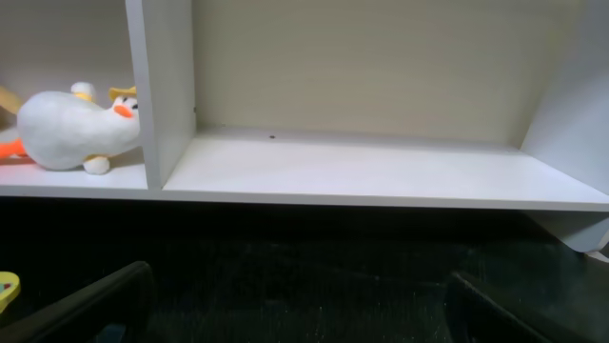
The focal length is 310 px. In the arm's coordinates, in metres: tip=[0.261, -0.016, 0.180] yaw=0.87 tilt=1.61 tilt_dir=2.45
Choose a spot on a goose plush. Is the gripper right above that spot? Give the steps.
Goose plush: pixel (74, 133)
Going straight down, the gripper lands: below the picture
Gap right in the picture ≈ -0.215 m
Gap up in the picture ≈ 0.194 m
Picture right, in the arm's axes = (cos(yaw), sin(yaw)) = (cos(0.87), sin(0.87)) = (0.645, 0.764)
Picture up, in the arm's axes = (-sin(yaw), cos(yaw)) = (-0.764, 0.645)
Move = gap right * picture right + gap up * picture up = -0.215 * (0.645, 0.764) + 0.194 * (-0.764, 0.645) = (-0.287, -0.039) m
Goal = tip + move = (0.261, -0.016) + (-0.287, -0.039) = (-0.026, -0.055) m
Length of the move = sqrt((-0.287)^2 + (-0.039)^2) = 0.290 m
Lined up (within 0.02 m)? 0.290 >= 0.02, so no
